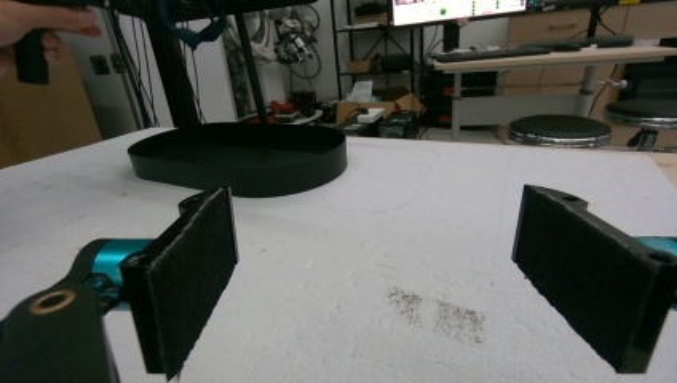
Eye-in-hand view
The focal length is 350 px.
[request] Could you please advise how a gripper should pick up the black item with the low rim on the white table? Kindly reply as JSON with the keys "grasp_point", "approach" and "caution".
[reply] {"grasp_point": "the thin upright rim on the near side", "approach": "come down from above with one jaw inside the rim and the other outside, then close gently", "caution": "first check whether it is attached to the black posts around it, and do not pull if it is"}
[request] hey which is further back, the point at (160, 283) or the point at (240, 160)
[reply] the point at (240, 160)
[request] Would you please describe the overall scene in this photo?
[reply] The photo shows a white tabletop in a busy workshop or lab, with two black gripper jaws reaching in from either side and a low black rimmed item standing further back. Behind the table there are shelves, boxes, cables, a desk with a lit monitor, and round stools. Part of a hand is also visible at the upper left, holding something black.
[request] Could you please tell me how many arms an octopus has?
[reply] Eight arms
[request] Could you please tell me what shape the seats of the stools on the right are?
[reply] The stool seats are round.
